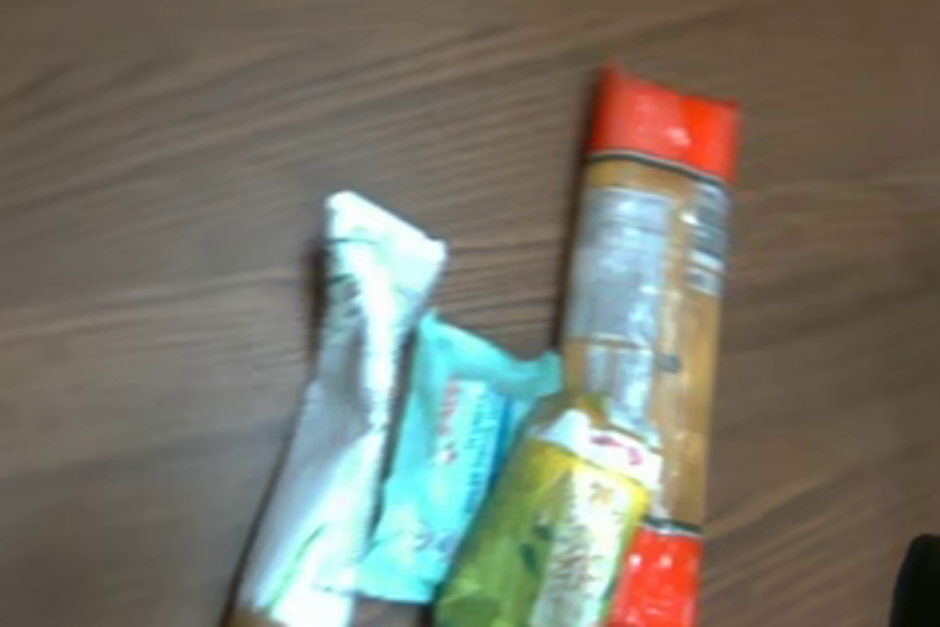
Q1. Looking at this frame, how far are the fingertips from the orange-ended packet seen at (662,144), in inches? No need to be exact.
A1. 15

